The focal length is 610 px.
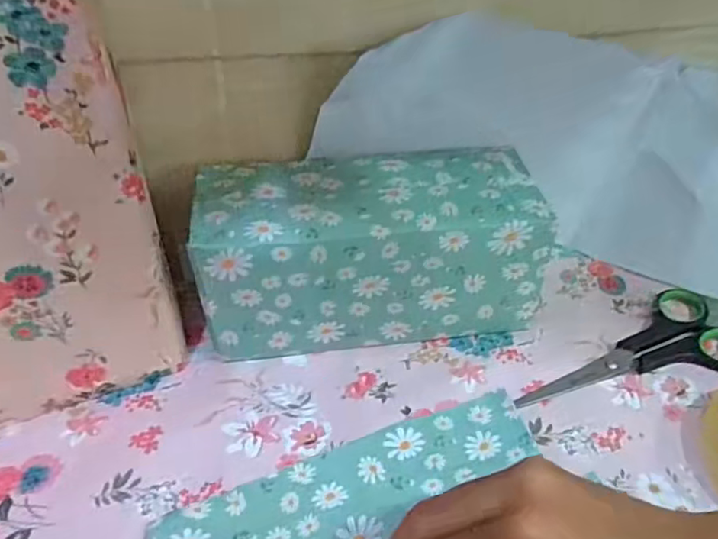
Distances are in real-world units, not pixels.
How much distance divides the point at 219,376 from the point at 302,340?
5.0cm

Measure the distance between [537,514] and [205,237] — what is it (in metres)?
0.195

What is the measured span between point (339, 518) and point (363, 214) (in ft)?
0.481

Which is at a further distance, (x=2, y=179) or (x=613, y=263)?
(x=613, y=263)

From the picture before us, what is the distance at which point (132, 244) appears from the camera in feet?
0.956

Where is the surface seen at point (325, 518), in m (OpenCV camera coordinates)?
(-0.015, 0.114, 0.282)

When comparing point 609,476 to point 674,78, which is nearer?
point 609,476

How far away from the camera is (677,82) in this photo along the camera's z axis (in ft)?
1.185

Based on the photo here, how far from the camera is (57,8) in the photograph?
22.1cm

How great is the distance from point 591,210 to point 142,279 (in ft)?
0.950

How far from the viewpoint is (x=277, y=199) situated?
32.3cm

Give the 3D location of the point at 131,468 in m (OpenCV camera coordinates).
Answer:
(-0.110, 0.096, 0.303)

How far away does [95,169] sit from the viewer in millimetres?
261

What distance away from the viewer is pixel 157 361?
341mm

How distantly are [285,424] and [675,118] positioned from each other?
29.9cm

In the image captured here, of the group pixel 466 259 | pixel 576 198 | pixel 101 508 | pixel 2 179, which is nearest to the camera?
pixel 2 179

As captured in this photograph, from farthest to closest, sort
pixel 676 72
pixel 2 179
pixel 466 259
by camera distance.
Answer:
pixel 676 72
pixel 466 259
pixel 2 179

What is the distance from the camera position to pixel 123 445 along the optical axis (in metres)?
0.313

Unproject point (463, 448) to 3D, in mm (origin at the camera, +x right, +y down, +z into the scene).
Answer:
(53, 91, 309)

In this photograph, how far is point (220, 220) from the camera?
312mm

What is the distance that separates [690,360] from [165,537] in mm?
296

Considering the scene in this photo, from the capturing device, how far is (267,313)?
33.2cm

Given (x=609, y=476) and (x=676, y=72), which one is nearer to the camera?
(x=609, y=476)
